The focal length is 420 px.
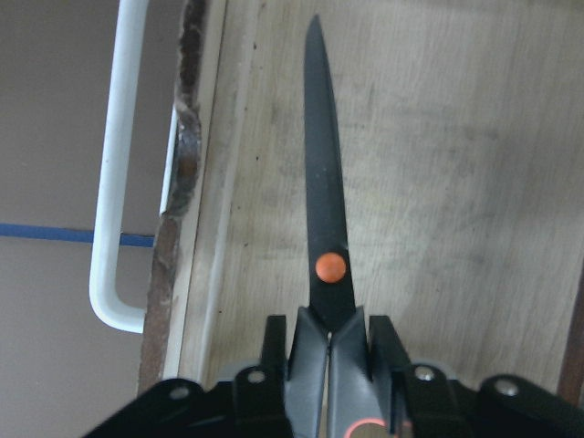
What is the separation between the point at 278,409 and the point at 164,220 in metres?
0.09

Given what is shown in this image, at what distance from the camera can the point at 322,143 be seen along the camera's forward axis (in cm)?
14.6

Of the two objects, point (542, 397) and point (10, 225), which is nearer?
point (542, 397)

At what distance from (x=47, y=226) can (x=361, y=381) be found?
0.956ft

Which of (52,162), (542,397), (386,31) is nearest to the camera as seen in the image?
(542,397)

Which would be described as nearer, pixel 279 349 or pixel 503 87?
pixel 279 349

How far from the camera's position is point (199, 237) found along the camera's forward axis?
0.19 metres

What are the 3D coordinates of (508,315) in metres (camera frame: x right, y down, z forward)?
(0.121, 0.055, 0.240)

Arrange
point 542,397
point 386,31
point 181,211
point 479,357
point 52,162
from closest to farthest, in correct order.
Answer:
point 542,397 → point 181,211 → point 386,31 → point 479,357 → point 52,162

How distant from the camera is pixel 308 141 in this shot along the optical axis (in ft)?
0.48

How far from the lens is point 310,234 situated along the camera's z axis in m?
0.15

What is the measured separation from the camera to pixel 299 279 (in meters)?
0.23

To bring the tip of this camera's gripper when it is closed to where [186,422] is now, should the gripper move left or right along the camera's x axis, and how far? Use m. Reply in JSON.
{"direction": "left", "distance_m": 0.038}

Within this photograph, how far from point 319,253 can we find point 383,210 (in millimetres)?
91

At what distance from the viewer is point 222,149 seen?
18.6cm

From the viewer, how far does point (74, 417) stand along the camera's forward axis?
13.52 inches

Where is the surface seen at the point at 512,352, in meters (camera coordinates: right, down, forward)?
(0.125, 0.078, 0.243)

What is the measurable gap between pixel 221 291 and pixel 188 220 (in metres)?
0.07

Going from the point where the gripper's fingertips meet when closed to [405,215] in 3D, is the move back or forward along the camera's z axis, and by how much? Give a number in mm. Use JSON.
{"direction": "forward", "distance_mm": 66}

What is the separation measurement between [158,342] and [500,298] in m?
0.18

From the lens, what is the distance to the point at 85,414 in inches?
13.55

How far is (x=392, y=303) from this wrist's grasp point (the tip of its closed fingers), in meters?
0.08

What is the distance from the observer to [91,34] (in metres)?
0.32

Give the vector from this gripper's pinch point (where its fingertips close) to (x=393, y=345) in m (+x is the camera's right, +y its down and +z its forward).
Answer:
(0.019, -0.018, -0.027)

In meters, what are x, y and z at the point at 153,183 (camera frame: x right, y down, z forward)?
(-0.113, -0.027, 0.336)

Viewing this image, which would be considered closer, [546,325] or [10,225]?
[546,325]

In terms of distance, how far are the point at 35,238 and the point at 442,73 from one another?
0.31 m
